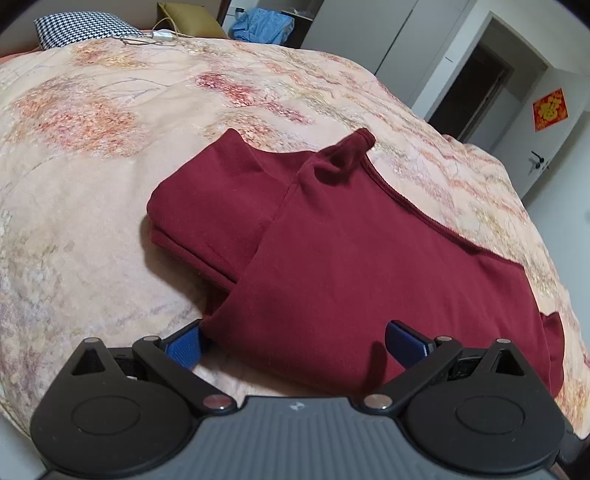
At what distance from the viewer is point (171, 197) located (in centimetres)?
15.5

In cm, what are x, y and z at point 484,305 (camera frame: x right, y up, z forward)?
(22.2, -5.8, 26.8)

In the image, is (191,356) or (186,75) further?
(186,75)

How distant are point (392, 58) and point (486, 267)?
8.822ft

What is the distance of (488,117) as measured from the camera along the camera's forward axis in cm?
287.2

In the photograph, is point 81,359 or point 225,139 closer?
point 81,359

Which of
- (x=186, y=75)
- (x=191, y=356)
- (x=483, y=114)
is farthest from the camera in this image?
(x=483, y=114)

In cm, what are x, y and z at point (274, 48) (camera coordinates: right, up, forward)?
(-10.8, 97.6, 102.0)

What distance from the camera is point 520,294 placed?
0.297m

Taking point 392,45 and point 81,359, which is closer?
point 81,359

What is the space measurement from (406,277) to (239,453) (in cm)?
20.7

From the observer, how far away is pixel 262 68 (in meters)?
0.612

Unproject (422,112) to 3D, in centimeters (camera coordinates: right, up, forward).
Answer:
(127.4, 146.7, 231.6)

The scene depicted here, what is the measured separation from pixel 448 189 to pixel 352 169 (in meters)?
0.370

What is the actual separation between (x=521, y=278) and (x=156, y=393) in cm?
45.6

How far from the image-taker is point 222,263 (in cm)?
15.0

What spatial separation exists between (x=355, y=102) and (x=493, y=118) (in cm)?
356.4

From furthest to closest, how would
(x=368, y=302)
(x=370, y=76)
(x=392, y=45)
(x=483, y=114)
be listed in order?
(x=483, y=114), (x=392, y=45), (x=370, y=76), (x=368, y=302)

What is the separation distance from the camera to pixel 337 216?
0.238 m

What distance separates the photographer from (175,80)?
14.71 inches

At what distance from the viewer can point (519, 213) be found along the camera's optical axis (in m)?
0.746

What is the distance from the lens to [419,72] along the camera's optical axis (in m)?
2.057

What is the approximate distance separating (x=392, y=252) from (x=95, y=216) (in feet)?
0.792
